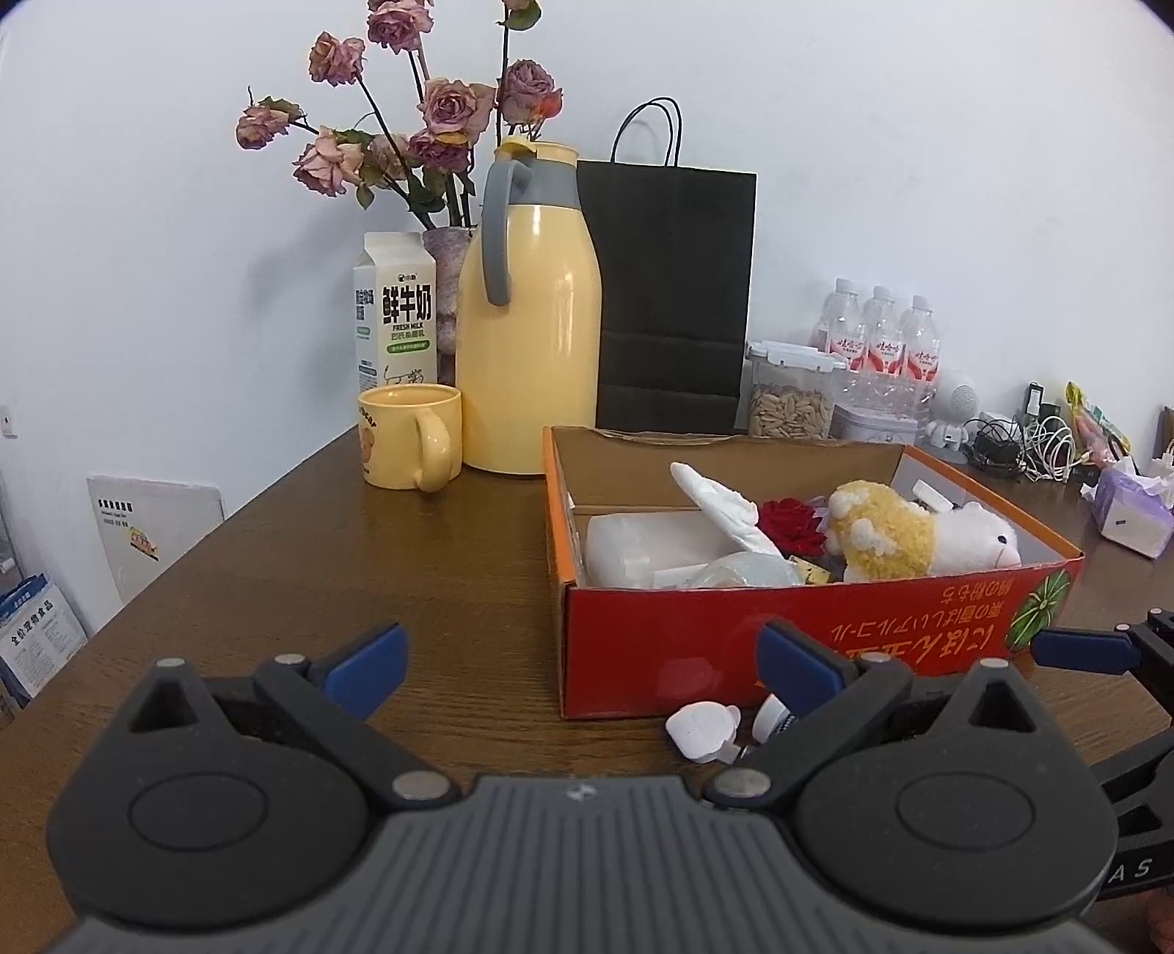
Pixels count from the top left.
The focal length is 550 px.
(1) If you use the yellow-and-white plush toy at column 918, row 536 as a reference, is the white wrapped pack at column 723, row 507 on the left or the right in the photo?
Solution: left
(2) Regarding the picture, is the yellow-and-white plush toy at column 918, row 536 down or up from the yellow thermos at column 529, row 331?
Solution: down
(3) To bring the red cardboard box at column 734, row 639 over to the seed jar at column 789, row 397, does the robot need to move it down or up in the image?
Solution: up
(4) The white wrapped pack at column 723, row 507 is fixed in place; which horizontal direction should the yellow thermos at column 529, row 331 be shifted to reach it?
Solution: right
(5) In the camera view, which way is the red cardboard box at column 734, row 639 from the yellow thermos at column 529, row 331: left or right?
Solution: right
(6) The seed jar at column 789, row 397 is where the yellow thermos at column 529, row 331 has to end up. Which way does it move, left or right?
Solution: right
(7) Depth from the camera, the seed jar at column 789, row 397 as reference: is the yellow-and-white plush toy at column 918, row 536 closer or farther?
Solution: closer
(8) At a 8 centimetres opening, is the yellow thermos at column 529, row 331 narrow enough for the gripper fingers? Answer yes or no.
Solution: No
